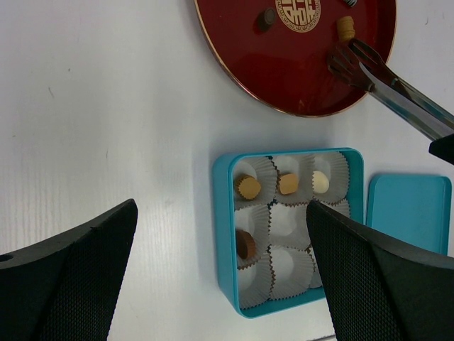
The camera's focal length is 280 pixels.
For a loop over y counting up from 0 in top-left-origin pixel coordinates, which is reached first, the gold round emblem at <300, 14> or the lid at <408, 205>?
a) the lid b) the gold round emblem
b
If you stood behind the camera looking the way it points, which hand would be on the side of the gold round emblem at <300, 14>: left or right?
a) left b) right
b
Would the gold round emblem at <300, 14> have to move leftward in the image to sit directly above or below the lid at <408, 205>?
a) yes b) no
b
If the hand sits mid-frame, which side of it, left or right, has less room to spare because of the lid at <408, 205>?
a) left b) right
b
